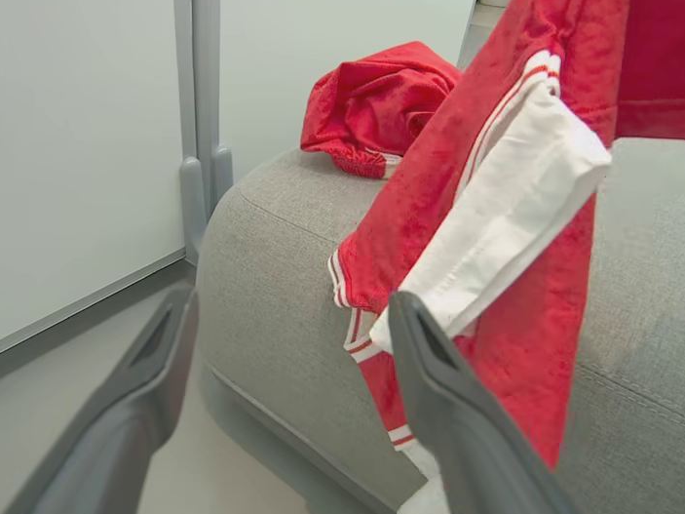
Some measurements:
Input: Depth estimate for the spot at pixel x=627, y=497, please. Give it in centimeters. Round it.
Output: 32 cm.
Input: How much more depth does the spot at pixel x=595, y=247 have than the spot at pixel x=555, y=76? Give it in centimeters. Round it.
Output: 20 cm.
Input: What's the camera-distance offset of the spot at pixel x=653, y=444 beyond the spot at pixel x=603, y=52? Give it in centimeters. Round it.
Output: 11 cm.
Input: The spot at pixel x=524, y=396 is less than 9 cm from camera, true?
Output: No.
